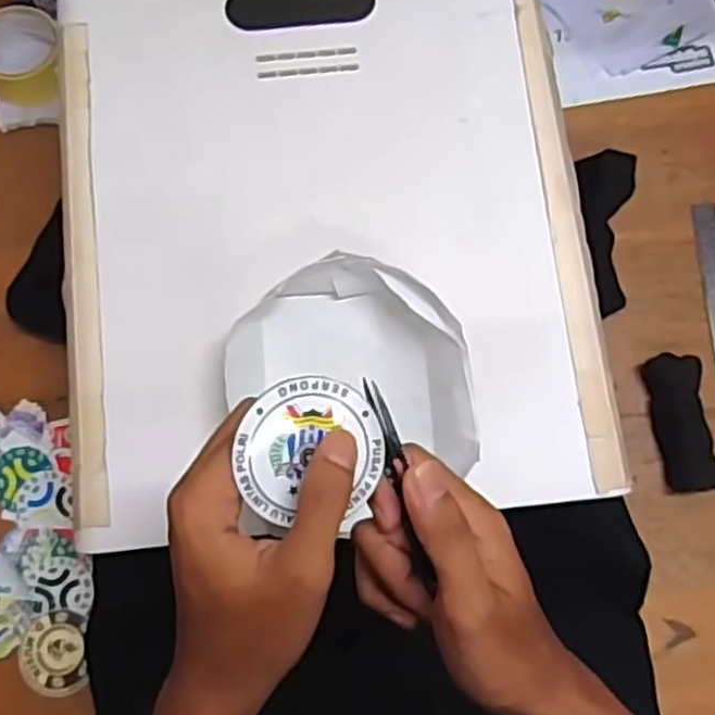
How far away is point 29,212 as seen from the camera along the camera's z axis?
0.763 m

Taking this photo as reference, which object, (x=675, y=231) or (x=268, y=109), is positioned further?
(x=675, y=231)

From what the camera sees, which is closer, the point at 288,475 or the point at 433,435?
the point at 288,475

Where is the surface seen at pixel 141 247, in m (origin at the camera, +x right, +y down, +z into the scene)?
(-0.166, -0.085, 0.586)

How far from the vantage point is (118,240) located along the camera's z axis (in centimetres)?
58.4

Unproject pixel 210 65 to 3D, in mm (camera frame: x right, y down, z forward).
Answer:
(-119, -236, 617)

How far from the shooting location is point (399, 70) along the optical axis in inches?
24.68

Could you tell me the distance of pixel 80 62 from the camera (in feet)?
2.016

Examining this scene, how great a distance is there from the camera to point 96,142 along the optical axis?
59.9 cm

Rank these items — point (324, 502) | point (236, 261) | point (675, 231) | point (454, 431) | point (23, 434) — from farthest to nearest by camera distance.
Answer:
point (675, 231)
point (23, 434)
point (236, 261)
point (454, 431)
point (324, 502)

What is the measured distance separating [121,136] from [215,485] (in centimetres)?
37.6

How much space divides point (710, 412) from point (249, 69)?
1.706 ft

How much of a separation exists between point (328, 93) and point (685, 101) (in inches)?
16.78

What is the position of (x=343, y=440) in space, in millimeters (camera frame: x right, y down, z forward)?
(-6, 36, 338)

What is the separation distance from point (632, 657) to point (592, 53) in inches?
23.90

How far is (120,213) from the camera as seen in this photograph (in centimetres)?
58.8

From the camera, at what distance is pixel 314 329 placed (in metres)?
0.576

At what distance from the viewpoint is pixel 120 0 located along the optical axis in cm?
62.2

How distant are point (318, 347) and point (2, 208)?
40.6 centimetres

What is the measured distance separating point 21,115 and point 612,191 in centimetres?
61.2

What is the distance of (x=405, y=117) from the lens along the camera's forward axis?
2.032ft

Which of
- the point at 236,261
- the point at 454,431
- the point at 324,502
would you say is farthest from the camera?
the point at 236,261

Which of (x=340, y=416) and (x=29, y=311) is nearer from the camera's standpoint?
(x=340, y=416)
